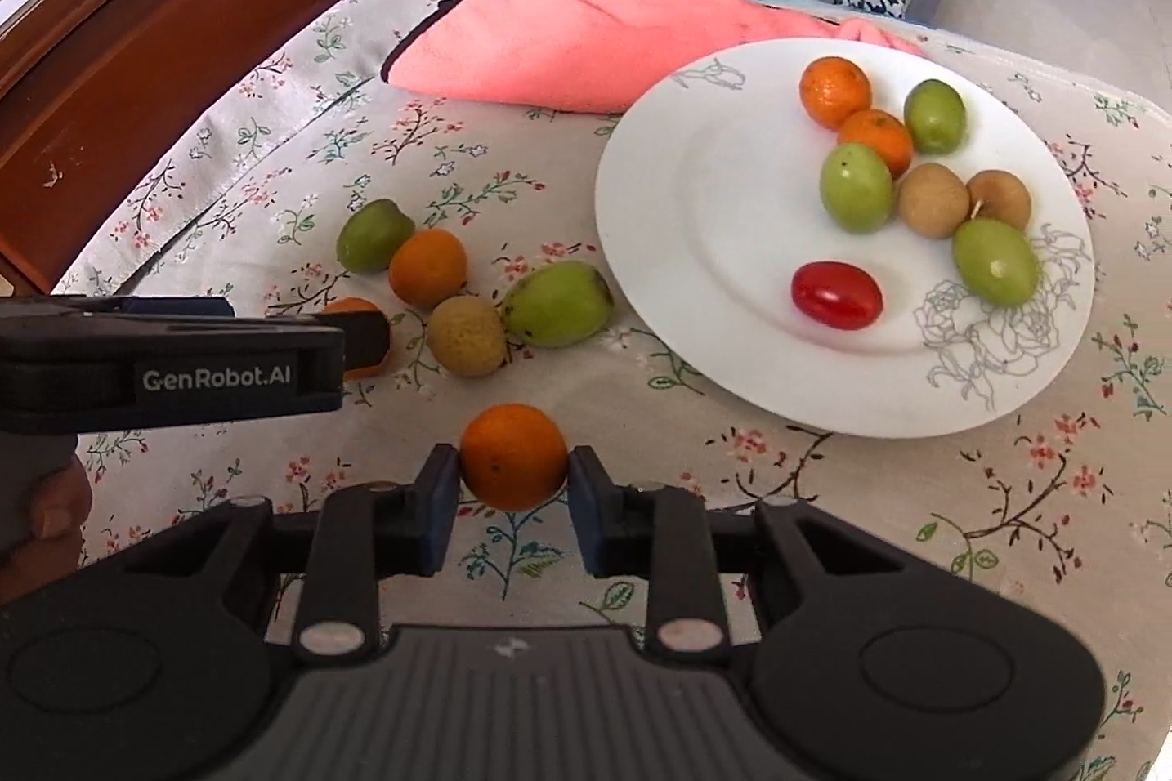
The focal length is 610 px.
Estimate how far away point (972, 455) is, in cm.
14.5
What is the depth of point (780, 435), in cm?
16.8
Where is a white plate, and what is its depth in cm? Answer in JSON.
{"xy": [711, 215], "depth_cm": 22.2}
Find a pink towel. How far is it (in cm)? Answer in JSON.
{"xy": [534, 37], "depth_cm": 30.5}
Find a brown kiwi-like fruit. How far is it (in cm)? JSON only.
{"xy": [933, 200], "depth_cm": 17.1}
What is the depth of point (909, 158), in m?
0.190
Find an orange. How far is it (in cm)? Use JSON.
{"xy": [511, 451], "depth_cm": 13.1}
